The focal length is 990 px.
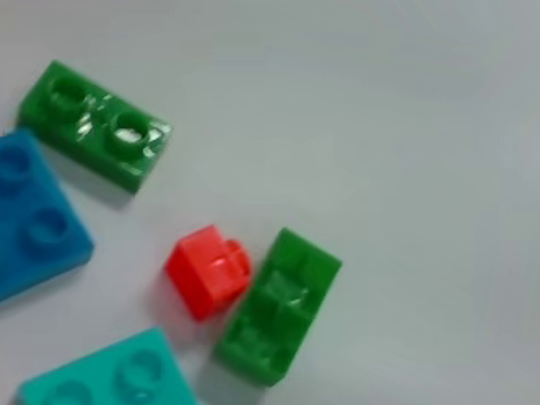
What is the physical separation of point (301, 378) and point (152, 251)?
0.044 m

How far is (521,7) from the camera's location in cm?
28.2

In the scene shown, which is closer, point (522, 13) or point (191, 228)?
point (191, 228)

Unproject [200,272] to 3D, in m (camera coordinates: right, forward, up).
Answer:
(-0.014, 0.206, -0.015)

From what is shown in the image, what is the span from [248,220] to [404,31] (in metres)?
0.074

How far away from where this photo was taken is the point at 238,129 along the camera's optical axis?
23.9cm

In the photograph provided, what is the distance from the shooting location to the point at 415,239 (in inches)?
9.51

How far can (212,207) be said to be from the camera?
22.9 centimetres

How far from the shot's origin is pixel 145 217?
223 mm

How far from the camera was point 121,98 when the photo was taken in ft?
0.728

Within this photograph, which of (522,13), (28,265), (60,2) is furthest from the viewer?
(522,13)

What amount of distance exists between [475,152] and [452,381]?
0.204 feet

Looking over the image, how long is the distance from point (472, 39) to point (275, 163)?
0.072m

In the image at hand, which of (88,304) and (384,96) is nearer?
(88,304)

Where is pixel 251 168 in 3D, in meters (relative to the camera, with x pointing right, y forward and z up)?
(-0.004, 0.236, 0.008)

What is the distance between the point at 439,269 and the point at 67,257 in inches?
3.57

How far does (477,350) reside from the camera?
234mm

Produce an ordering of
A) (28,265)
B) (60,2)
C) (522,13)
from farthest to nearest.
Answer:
(522,13)
(60,2)
(28,265)

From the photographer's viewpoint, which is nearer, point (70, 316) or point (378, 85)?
point (70, 316)

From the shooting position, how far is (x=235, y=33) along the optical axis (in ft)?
0.821

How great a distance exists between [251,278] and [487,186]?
0.071 metres

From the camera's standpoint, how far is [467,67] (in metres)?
0.268

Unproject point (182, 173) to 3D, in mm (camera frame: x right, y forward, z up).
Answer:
(-20, 230, 7)
